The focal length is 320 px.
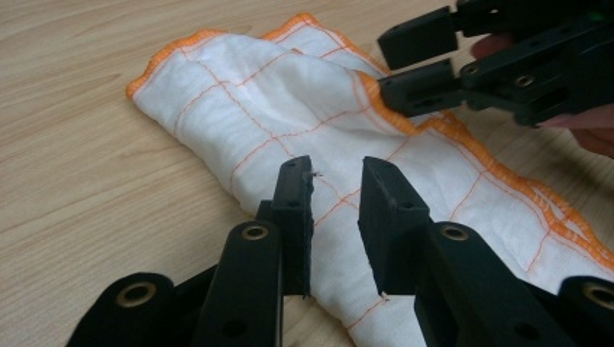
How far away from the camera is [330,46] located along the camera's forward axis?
0.234 metres

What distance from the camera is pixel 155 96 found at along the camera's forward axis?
0.170m

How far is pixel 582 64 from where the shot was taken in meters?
0.111

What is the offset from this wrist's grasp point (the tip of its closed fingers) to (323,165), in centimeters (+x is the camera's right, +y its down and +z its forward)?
(-0.1, -1.2, 4.7)

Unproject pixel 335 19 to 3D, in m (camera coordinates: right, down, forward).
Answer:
(0.023, -0.127, 0.256)

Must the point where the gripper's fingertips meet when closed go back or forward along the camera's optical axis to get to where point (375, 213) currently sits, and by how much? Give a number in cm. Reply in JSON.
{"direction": "back", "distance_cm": 2.7}

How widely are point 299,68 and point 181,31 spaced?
0.359 ft

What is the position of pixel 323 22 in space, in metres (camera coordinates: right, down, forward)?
(0.013, -0.122, 0.253)

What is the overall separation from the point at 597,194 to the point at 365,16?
210 mm

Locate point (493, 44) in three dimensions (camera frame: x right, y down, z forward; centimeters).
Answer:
(10.0, -7.0, 16.7)

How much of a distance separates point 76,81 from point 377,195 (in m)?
0.193

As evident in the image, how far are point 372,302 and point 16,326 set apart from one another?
0.133 metres

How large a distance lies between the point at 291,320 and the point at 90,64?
192 millimetres

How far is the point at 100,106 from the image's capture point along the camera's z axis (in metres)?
0.177

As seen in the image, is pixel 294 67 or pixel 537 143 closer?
pixel 294 67

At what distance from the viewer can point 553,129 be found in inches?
8.80

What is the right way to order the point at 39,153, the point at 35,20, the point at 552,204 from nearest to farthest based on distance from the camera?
the point at 39,153 < the point at 552,204 < the point at 35,20

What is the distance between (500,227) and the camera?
168mm

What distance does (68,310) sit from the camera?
12.3 cm

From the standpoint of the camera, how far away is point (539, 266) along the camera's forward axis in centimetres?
15.8

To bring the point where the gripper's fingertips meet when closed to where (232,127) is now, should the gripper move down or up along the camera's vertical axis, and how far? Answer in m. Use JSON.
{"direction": "up", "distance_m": 0.030}

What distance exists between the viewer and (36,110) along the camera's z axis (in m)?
0.170

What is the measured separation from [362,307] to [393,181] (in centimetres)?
5.1

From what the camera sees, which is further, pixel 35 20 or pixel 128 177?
pixel 35 20

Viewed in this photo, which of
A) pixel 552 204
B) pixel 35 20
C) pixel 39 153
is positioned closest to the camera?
pixel 39 153

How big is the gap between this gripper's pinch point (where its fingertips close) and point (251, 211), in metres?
0.046

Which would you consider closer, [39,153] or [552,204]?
[39,153]
